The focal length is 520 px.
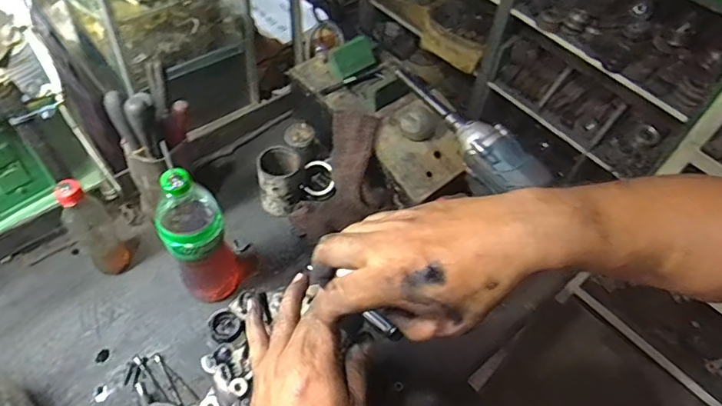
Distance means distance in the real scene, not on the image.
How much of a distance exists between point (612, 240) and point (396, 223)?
15.0cm

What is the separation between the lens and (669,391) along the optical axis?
1.619 metres

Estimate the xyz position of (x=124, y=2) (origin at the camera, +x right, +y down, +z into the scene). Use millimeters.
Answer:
(-343, -291, 750)

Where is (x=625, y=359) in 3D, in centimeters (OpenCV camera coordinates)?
(85.2, 50.3, 166.3)

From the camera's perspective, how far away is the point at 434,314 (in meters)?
0.356

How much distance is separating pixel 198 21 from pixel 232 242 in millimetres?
387

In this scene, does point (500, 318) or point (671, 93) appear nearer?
point (500, 318)

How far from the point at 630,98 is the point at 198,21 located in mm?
1244

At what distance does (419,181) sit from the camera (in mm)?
851

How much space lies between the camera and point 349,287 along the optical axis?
34.9cm

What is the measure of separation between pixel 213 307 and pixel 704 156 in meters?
1.072

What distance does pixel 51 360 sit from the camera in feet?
2.364

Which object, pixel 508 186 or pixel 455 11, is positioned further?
pixel 455 11

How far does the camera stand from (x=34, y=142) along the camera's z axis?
668 millimetres

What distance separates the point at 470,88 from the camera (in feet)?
6.163

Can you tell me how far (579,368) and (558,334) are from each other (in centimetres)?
13.4

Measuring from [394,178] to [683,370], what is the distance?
1223 millimetres

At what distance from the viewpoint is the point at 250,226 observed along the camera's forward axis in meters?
0.865

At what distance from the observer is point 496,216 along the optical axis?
0.353 metres

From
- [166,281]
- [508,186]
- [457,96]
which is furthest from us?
[457,96]

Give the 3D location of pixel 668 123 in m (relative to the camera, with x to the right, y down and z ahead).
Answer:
(0.875, -0.226, 1.468)

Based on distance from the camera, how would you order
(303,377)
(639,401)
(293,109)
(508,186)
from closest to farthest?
1. (303,377)
2. (508,186)
3. (293,109)
4. (639,401)

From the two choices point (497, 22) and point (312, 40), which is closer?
point (312, 40)
